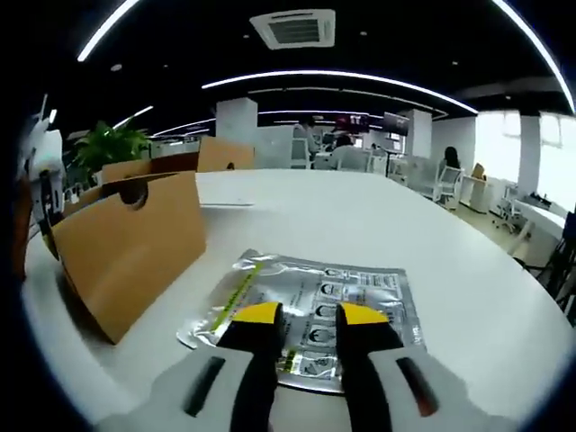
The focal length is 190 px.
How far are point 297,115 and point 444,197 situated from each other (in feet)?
13.506

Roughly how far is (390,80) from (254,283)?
4.422 meters

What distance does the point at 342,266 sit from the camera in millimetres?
173

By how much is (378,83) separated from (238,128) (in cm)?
367.9

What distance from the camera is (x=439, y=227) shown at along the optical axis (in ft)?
0.874

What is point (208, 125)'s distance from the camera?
448.7 cm

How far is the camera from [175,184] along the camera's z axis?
14.4 centimetres

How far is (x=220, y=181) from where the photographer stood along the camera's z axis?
1.874 feet

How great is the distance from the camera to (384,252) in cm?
20.0

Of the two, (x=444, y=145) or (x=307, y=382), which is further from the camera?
(x=444, y=145)

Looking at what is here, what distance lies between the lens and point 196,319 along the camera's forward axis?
10.7 centimetres

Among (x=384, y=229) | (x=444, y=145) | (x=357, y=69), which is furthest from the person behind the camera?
(x=444, y=145)

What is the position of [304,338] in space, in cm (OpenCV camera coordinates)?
(0.2, 7.3, 10.1)

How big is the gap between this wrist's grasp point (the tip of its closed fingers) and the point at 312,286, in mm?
20

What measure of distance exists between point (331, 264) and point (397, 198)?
339 millimetres

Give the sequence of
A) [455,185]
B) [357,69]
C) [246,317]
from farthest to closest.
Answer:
[357,69]
[455,185]
[246,317]

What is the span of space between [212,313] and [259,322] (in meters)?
0.057

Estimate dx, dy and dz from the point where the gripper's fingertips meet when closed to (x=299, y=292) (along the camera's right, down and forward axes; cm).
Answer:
(-1.2, 0.2, 1.3)

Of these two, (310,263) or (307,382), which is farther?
(310,263)

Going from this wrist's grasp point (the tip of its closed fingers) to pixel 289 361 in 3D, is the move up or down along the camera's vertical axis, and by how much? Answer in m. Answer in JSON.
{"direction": "down", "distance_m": 0.025}

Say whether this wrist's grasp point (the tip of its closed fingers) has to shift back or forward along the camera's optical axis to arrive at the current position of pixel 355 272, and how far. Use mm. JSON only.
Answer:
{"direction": "forward", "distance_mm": 37}

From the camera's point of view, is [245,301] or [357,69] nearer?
[245,301]

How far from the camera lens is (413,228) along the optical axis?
0.860ft

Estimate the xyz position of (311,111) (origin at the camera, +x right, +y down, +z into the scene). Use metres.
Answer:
(0.301, -2.955, 4.582)

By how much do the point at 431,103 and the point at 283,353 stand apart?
18.084 feet

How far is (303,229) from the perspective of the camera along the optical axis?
0.844ft

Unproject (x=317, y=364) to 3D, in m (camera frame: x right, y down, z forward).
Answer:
(0.009, 0.081, 0.083)
